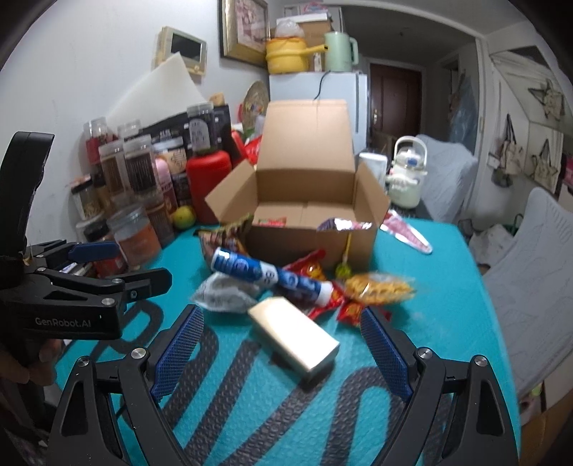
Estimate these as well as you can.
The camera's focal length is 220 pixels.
Question: Say which is more distant from the camera: the spot at (225, 130) or the spot at (211, 374).
Answer: spot at (225, 130)

Question: depth check: the spot at (325, 347) beyond the spot at (333, 306)? Reply YES or NO.
Answer: NO

Question: distance camera the spot at (368, 401)
Measure in cm. Round it. Leave out the unit.
Answer: 17

Question: What's the depth to the spot at (99, 292) (cm)? Round it. Leave out the unit.
Answer: 9

Question: Depth estimate for the spot at (142, 238), please. Measure in cm. Round it. Leave out the unit.
Answer: 34

Question: In three-dimensional space, how far apart are the spot at (368, 401) and the spot at (333, 306) (cm)? Round it. Leave out the unit.
Answer: 13

Question: Estimate the real-world distance between the spot at (225, 130) and the spot at (211, 374). Measure in cm. Round it. Leave out the unit.
Answer: 51

